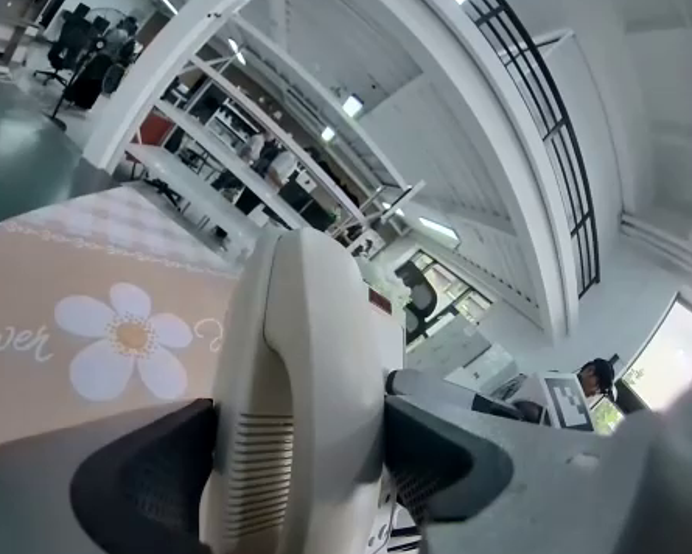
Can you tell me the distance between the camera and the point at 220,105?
478.5 centimetres

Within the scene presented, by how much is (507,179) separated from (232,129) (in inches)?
246.69

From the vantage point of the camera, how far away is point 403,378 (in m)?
0.150

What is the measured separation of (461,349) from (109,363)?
158.40 inches

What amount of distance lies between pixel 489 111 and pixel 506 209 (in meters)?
1.326

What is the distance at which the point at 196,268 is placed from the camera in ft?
1.320

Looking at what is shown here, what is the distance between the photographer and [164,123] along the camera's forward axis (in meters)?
1.511

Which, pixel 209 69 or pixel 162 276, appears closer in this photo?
pixel 162 276

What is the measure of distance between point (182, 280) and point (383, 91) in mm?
3319

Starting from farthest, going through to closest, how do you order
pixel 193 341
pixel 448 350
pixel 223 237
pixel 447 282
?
1. pixel 447 282
2. pixel 448 350
3. pixel 223 237
4. pixel 193 341

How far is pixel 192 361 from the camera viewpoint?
259mm

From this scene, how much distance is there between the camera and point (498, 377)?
118.96 inches

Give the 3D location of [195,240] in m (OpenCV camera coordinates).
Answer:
(-0.341, -0.086, 0.462)

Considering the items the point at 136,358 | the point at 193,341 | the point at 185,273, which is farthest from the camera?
the point at 185,273

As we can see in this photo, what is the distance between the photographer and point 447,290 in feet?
16.549

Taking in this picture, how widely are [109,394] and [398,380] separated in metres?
0.263

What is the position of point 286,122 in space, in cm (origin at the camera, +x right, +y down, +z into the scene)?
(-133.8, -389.1, 510.8)

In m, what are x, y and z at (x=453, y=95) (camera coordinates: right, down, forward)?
(0.881, -1.378, 1.531)

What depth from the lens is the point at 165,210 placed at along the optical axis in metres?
1.841

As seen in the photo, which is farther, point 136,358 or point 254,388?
point 136,358

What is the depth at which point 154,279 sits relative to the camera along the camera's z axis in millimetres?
292

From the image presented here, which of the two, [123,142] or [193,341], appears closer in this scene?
[193,341]

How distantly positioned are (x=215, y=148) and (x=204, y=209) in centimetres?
48.9
